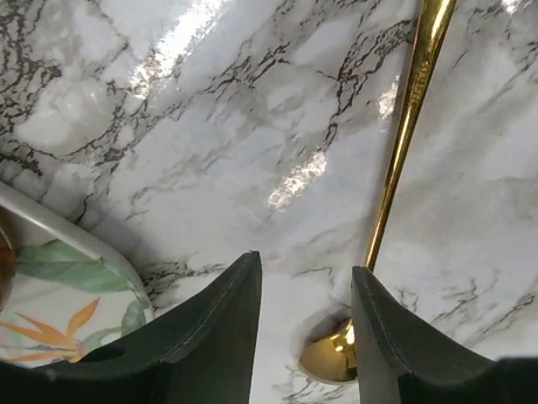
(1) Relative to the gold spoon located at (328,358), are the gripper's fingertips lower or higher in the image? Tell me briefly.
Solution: The gripper's fingertips are higher in the image.
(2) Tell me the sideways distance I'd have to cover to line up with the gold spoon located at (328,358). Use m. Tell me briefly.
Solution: For the gold spoon located at (328,358): 0.009 m to the right.
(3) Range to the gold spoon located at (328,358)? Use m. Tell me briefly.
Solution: That's 0.222 m.
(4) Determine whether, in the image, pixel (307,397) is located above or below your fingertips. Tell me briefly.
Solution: Pixel (307,397) appears below the fingertips in the image.
